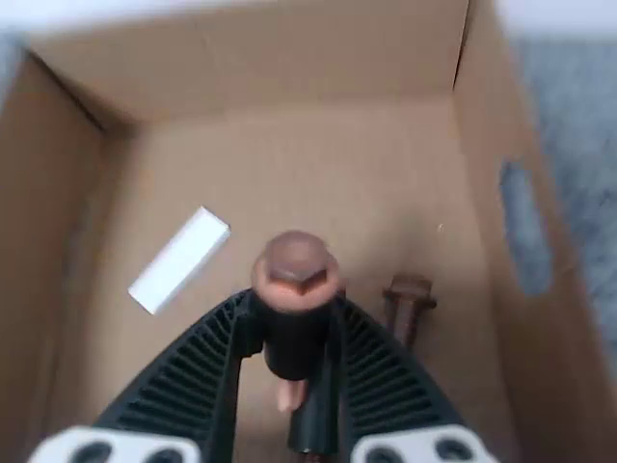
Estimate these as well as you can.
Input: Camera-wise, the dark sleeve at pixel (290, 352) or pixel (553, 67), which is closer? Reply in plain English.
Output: Between the dark sleeve at pixel (290, 352) and pixel (553, 67), the lens is nearest to the dark sleeve at pixel (290, 352).
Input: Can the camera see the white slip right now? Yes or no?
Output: yes
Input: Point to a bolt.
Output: (294, 275)
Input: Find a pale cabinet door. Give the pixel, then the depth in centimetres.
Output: I don't see any pale cabinet door in this image.
